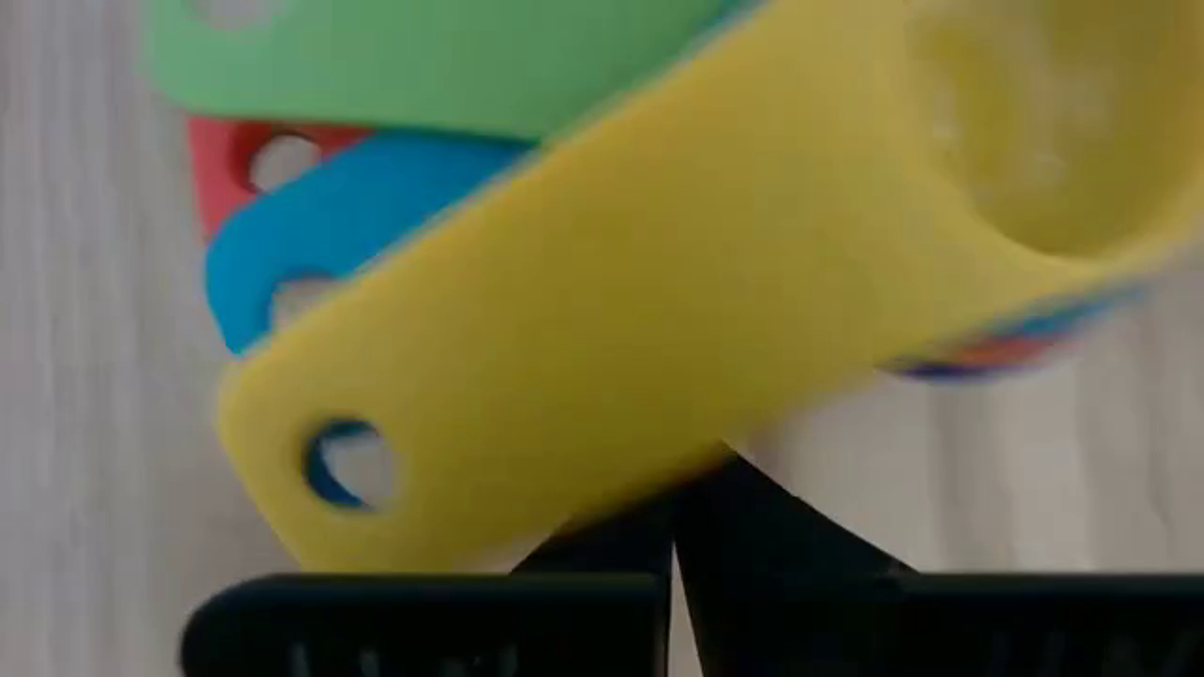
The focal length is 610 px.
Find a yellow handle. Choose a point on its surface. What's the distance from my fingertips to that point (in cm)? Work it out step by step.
Where the fingertips would meet: at (663, 449), depth ≈ 11.0 cm
Yellow handle: at (738, 245), depth ≈ 6.5 cm
Forward = object depth - fingertip depth = 6.5 - 11.0 = -4.5 cm
Right of the fingertips ≈ 0.4 cm
Down from the fingertips ≈ -3.0 cm
Distance = √(forward² + right² + down²) = √((-4.5)² + 0.4² + (-3.0)²) = 5.4 cm
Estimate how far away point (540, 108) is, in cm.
6.8
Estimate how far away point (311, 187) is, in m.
0.072
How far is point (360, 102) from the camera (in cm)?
6.7
